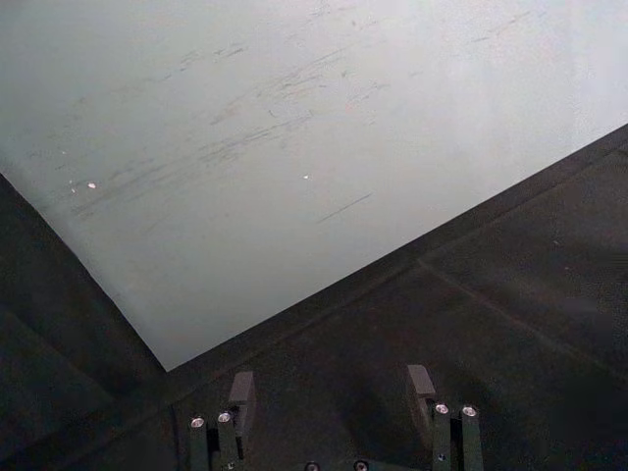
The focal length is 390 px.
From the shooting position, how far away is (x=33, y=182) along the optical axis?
582 mm

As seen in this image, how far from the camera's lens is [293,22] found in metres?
0.631

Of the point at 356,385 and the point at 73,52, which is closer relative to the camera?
the point at 356,385

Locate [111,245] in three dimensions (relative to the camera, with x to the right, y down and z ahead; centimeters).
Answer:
(-34.2, 2.7, 64.5)

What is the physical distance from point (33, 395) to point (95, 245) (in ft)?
0.758

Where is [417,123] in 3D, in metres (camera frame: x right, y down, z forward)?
(0.201, -0.210, 0.762)

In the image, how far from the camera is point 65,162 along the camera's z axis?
58.7cm

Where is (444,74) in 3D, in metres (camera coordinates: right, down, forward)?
(0.252, -0.303, 0.750)

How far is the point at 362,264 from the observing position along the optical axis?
0.818m

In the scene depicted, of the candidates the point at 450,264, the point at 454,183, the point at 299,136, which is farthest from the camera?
the point at 454,183

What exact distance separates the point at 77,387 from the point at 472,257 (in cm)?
59.6

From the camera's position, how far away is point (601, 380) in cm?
25.2

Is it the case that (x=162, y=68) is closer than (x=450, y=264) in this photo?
No

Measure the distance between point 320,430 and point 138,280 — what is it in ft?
1.655

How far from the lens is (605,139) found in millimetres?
503

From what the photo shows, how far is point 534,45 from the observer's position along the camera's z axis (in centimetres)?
80.1

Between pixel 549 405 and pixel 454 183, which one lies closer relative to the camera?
pixel 549 405

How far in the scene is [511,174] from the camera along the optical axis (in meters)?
0.888

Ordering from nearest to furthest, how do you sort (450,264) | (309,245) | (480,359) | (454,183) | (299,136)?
(480,359), (450,264), (299,136), (309,245), (454,183)

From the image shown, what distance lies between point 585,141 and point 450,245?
0.769 metres

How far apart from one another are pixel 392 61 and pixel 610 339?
1.918ft

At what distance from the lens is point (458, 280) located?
0.373 metres

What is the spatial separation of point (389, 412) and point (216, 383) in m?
0.178
